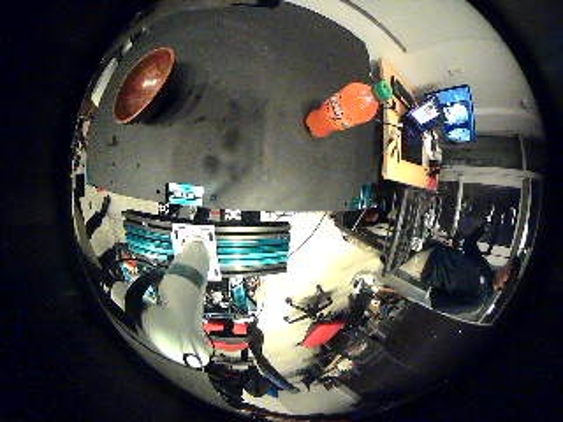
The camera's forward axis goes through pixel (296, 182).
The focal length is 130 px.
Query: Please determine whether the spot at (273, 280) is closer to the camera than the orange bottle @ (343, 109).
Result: nope
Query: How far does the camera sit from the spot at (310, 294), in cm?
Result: around 131.5 cm
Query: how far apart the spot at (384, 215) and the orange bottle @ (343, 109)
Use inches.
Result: around 58.0 in
